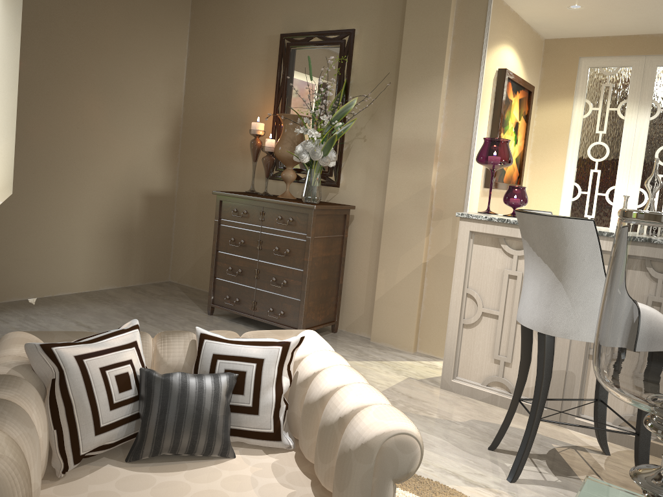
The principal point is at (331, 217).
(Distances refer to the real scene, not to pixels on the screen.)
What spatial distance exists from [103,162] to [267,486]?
131 inches

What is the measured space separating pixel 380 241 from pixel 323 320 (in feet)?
1.96

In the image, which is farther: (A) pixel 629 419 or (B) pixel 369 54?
(B) pixel 369 54

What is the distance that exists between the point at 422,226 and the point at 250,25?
197cm

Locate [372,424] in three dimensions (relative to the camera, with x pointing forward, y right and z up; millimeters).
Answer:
(1093, 78, -394)

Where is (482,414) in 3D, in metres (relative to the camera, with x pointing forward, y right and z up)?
(2.55, 0.67, -0.88)

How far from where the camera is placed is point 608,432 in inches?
94.3

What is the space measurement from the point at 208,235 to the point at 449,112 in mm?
2086

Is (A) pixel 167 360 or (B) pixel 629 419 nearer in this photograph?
(A) pixel 167 360

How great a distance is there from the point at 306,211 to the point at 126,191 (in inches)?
64.7

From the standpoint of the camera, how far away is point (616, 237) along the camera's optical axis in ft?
2.91

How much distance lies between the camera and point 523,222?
2.02 metres

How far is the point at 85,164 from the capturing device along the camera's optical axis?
390cm

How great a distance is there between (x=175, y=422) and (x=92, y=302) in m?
2.83

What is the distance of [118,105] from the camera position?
13.3 ft

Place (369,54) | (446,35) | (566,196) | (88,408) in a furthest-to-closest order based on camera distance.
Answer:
1. (566,196)
2. (369,54)
3. (446,35)
4. (88,408)

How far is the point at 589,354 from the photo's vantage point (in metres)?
2.45

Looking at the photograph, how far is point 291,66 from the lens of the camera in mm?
3893

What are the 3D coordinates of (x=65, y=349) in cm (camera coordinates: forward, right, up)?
(119, -55, -27)

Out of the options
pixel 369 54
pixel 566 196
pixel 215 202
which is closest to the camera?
pixel 369 54

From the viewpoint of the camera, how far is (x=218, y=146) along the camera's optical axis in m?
4.29

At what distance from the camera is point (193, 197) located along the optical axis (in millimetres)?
4459

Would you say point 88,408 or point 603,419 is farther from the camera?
point 603,419
